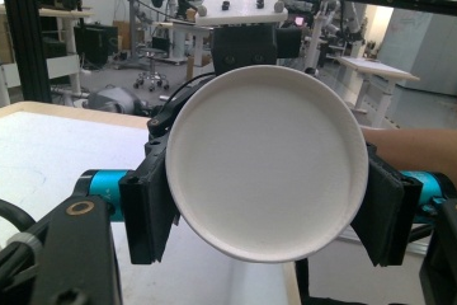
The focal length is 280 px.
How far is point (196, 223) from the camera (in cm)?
7.2
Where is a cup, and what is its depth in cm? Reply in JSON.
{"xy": [267, 163], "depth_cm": 7.7}
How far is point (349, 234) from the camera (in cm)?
124.9
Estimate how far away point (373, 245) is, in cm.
7.6
